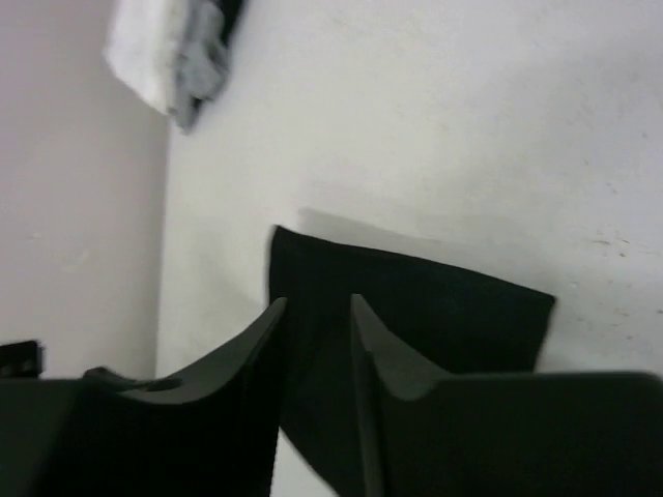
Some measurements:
(1) Which is closer to the camera if you compare the surface at (290, 220) and the clothes seen at (445, 311)?
A) the surface at (290, 220)
B) the clothes seen at (445, 311)
Solution: B
(2) i need the depth for the surface at (392, 64)
A) 275 mm
B) 142 mm
Solution: A
(3) distance from camera to the surface at (236, 116)?
A) 697 mm
B) 321 mm
C) 473 mm
Solution: C
(4) In three-dimensional space, how far apart are the clothes seen at (445, 311) and the surface at (392, 64)?
A) 170 mm
B) 288 mm
Solution: A
